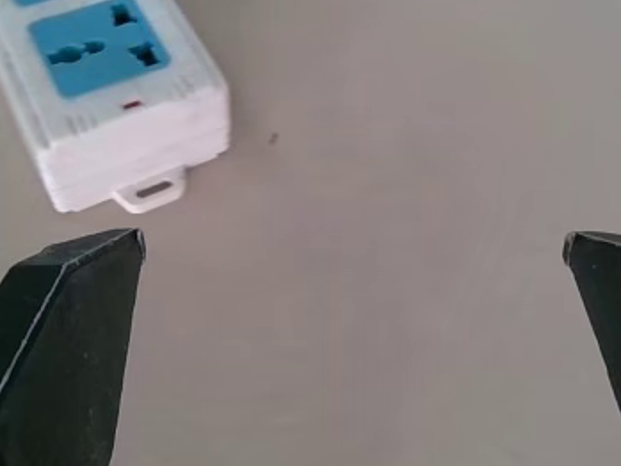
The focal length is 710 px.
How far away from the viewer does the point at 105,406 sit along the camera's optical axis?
85 millimetres

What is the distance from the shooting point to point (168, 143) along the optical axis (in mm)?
205

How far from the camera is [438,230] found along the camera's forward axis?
9.05 inches

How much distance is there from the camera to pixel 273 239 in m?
0.220

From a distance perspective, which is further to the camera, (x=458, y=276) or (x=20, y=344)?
(x=458, y=276)

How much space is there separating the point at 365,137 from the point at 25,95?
113 mm

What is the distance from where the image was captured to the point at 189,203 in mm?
222

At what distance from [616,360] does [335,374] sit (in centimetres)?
11.5

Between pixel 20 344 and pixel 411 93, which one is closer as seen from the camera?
pixel 20 344

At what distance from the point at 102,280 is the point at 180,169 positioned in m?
0.136

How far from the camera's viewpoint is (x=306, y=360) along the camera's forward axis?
0.660 ft

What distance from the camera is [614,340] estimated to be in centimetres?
9.2

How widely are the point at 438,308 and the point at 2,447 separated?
6.62 inches

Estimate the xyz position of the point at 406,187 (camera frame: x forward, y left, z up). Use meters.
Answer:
(0.237, -0.032, 0.015)

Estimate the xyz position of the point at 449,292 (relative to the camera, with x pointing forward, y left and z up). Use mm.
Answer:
(219, -43, -18)

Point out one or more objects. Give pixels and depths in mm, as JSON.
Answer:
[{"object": "strip", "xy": [68, 8], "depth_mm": 207}]

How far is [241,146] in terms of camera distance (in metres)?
0.236
